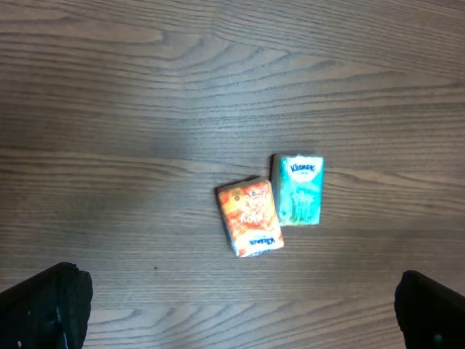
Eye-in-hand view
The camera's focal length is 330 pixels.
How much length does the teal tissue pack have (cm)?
Probably 7.3 centimeters.

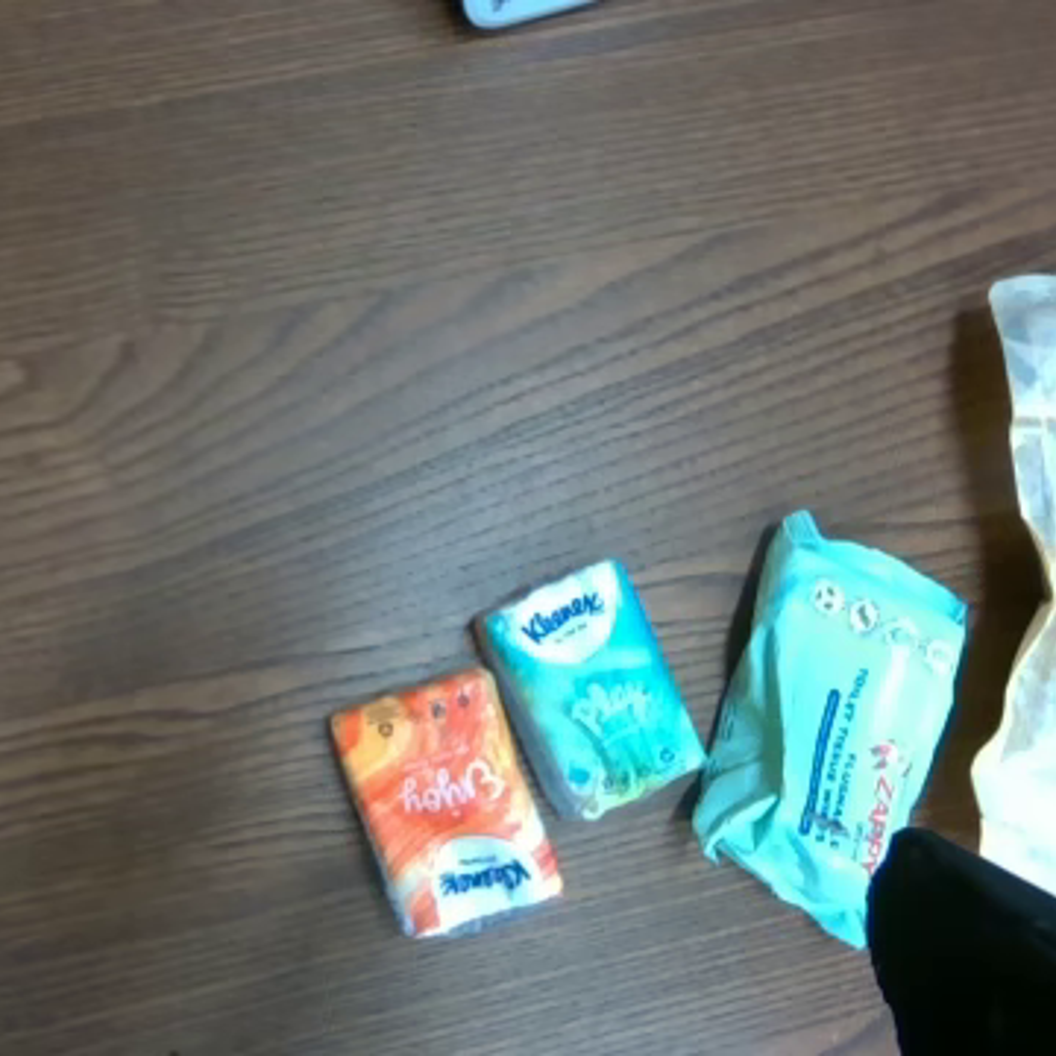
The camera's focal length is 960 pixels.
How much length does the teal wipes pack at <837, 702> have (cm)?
Probably 11.8 centimeters.

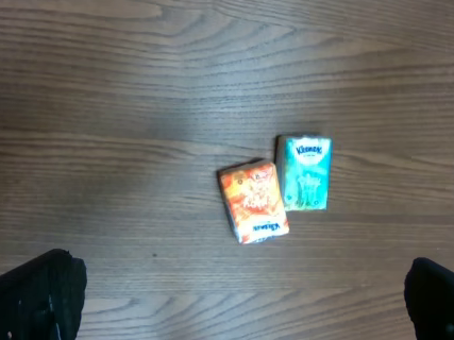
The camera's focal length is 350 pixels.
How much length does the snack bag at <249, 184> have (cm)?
Probably 7.7 centimeters.

